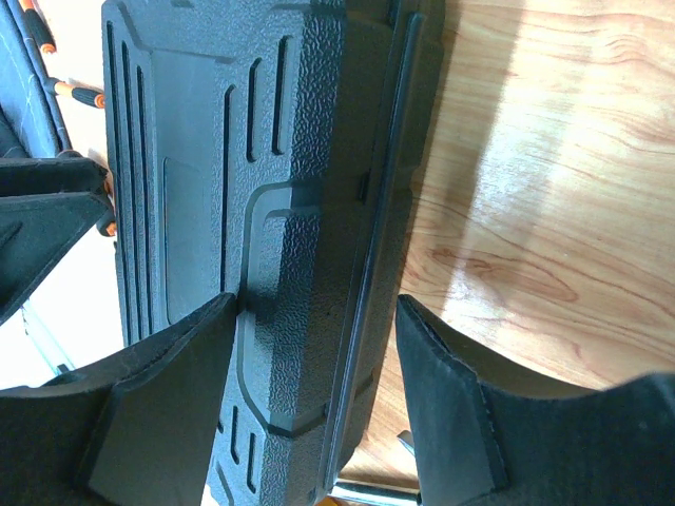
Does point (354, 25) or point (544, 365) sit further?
point (544, 365)

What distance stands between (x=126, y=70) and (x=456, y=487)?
0.626ft

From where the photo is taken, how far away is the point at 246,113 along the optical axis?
0.405 feet

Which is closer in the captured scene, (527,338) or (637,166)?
(637,166)

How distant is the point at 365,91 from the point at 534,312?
98 mm

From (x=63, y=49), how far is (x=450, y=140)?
39.9 centimetres

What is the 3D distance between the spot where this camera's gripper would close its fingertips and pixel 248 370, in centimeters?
3.9

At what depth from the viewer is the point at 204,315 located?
0.386ft

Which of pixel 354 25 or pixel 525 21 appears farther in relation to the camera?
pixel 525 21

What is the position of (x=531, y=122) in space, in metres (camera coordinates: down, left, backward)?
(-0.042, -0.065, -0.135)

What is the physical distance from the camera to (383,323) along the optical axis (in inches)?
6.94

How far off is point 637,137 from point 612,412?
0.360 ft

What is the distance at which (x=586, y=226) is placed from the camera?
13.1cm

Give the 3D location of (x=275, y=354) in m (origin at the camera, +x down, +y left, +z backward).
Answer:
(0.037, 0.021, -0.145)

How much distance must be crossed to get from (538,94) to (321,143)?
75 mm

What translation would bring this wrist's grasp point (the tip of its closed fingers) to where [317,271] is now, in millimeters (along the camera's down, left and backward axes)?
(-13, -1, 17)

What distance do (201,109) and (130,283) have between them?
4.81 inches

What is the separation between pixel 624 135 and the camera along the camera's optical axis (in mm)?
119

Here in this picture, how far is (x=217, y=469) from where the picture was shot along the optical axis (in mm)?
196

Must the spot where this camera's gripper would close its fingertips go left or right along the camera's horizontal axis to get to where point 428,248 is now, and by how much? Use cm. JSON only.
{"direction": "right", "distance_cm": 4.5}

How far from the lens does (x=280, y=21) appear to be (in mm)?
107

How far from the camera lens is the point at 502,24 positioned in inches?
5.29

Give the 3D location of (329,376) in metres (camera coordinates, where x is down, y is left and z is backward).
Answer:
(0.049, 0.002, -0.160)

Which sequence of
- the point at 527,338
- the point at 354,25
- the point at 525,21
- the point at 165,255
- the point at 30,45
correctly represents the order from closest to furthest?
the point at 354,25
the point at 525,21
the point at 527,338
the point at 165,255
the point at 30,45

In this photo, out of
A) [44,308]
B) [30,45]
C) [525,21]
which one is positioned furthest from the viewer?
[44,308]

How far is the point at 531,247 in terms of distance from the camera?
0.14 metres

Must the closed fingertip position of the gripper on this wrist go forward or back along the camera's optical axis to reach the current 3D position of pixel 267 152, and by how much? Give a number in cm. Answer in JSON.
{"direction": "back", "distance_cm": 2.8}
